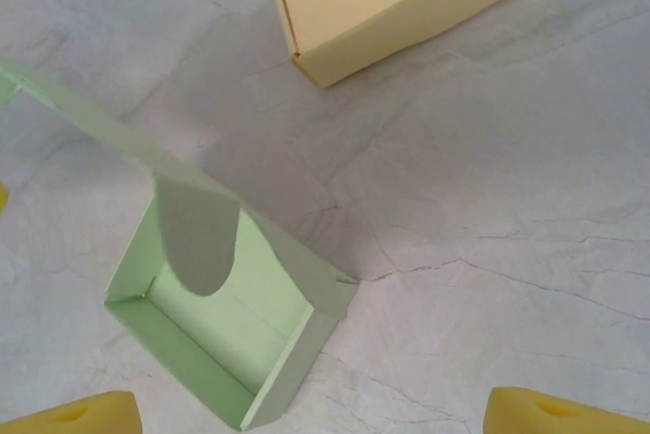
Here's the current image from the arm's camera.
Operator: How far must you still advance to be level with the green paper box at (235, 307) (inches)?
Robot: 7.7
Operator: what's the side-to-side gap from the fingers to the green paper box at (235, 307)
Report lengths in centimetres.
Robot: 5.0 left
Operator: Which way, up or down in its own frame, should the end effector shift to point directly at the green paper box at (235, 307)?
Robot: down
